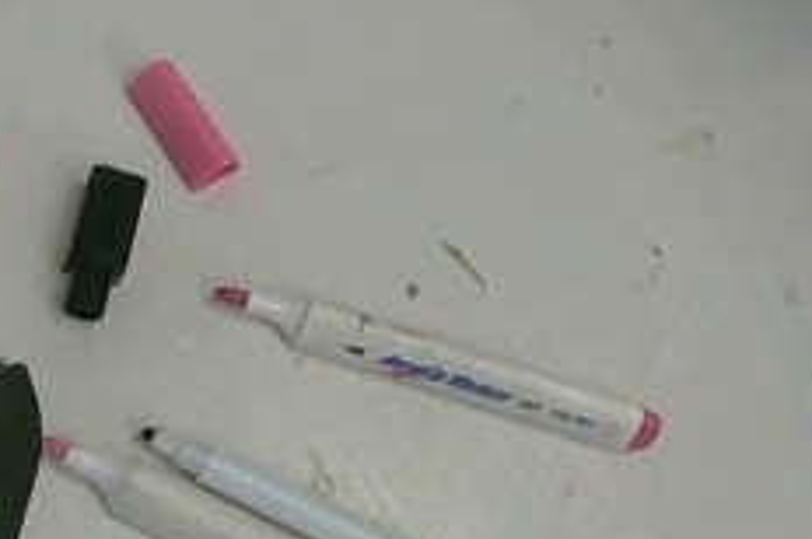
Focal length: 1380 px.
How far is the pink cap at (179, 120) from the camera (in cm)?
33.2
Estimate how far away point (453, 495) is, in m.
0.32
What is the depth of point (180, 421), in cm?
30.0
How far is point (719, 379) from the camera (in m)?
0.36
